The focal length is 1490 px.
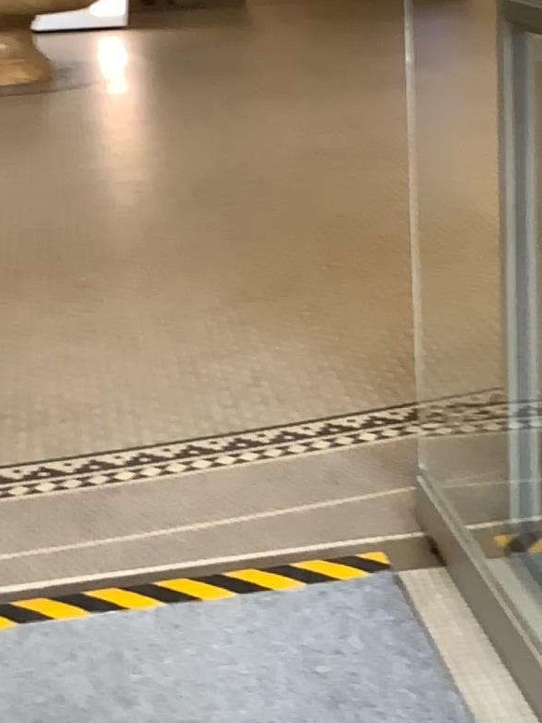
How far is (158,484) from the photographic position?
11.9ft

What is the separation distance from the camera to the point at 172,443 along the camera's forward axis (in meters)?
3.85

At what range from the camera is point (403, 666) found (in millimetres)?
2743

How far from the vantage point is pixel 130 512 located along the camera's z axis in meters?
3.47

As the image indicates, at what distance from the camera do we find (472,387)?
404 centimetres

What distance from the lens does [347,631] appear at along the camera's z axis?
2878 millimetres

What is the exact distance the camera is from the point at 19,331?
4.78m
